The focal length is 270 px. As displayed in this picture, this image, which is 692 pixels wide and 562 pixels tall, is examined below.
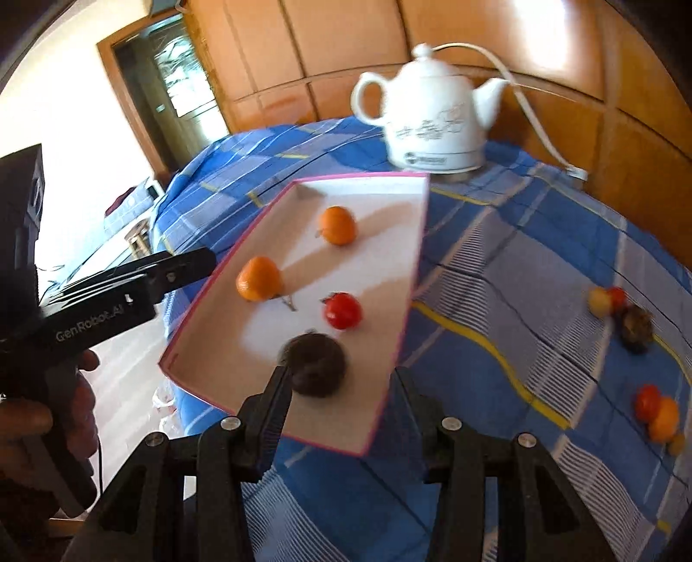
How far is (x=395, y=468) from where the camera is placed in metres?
0.134

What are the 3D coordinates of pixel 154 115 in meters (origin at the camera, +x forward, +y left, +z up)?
(2.374, 2.642, 2.651)

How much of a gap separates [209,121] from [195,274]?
14.219 feet

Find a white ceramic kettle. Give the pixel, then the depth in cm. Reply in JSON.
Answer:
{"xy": [433, 117], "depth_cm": 25.2}

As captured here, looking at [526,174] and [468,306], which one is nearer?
[468,306]

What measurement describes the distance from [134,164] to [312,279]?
2.873 metres

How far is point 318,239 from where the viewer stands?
286 millimetres

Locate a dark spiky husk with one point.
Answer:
[635, 329]

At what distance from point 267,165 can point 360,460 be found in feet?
1.870

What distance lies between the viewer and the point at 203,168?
0.660 metres

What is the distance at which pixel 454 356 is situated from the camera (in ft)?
0.544

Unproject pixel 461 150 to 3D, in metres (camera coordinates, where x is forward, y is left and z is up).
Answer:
(0.278, -0.156, 0.196)

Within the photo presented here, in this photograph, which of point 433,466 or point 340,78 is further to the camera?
point 340,78

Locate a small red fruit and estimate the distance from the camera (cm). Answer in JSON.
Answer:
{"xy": [344, 311], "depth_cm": 18.9}

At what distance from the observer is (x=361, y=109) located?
34.2cm

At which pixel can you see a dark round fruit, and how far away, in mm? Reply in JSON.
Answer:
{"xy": [318, 365], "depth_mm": 162}

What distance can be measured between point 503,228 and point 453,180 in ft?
0.389

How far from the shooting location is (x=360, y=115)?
349mm

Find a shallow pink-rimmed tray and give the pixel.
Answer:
(415,242)

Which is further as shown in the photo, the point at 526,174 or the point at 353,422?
the point at 526,174

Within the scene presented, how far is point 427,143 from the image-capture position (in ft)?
0.925

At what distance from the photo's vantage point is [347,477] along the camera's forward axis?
0.137 metres
